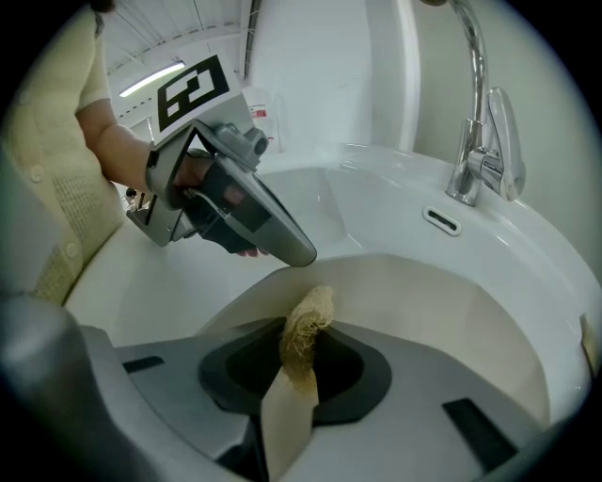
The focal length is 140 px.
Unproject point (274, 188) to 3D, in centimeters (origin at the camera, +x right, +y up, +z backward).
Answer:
(-6.0, 13.4, -32.1)

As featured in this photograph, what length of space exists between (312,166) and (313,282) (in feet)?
0.991

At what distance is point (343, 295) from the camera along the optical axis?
0.149 meters

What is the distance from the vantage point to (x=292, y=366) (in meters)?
0.083

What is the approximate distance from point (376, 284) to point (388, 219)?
11.9cm

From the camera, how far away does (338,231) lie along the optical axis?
0.305 meters

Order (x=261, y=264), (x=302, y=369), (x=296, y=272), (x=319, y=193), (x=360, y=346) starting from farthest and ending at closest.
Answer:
(x=319, y=193) → (x=261, y=264) → (x=296, y=272) → (x=302, y=369) → (x=360, y=346)

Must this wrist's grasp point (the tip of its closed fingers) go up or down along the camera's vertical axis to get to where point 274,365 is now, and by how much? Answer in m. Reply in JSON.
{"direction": "down", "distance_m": 0.030}

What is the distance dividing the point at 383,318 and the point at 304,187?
1.020 feet

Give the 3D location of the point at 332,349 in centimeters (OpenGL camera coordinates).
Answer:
(1.9, -6.0, -7.0)

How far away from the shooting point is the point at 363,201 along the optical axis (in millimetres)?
248

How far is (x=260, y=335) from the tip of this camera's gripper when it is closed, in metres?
0.037

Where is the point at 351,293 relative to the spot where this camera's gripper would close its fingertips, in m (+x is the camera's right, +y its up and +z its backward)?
(0.065, 0.000, -0.043)

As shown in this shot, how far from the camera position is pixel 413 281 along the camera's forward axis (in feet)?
0.447

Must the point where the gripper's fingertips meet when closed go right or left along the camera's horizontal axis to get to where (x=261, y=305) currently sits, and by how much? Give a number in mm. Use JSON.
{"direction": "left", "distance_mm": 26}

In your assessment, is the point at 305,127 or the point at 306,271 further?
the point at 305,127

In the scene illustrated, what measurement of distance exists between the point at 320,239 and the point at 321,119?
49.2 centimetres

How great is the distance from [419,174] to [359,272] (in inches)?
8.84

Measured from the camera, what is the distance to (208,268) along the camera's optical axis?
203 mm

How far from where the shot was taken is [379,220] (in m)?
0.224

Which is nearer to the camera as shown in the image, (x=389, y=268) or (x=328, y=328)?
(x=328, y=328)

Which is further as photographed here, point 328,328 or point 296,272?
point 296,272

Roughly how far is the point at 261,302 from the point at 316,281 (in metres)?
0.058

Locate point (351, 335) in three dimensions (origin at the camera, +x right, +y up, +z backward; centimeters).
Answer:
(2.9, -5.0, -6.9)

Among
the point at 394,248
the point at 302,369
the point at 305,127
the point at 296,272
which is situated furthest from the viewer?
the point at 305,127

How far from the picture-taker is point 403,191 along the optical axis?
6.86 inches

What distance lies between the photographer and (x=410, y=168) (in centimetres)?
21.3
